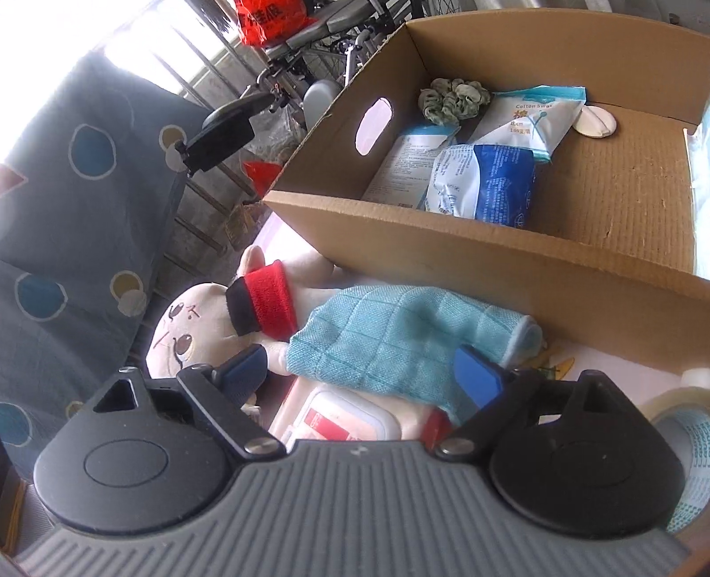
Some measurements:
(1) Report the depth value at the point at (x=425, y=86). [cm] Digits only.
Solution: 38.5
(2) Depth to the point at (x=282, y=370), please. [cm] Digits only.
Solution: 26.8
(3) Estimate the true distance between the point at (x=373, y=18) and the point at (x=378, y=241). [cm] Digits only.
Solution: 83.4
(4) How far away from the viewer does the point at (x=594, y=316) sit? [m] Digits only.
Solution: 0.166
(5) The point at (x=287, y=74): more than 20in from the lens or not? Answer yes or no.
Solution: Yes
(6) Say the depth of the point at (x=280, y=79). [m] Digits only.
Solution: 1.033
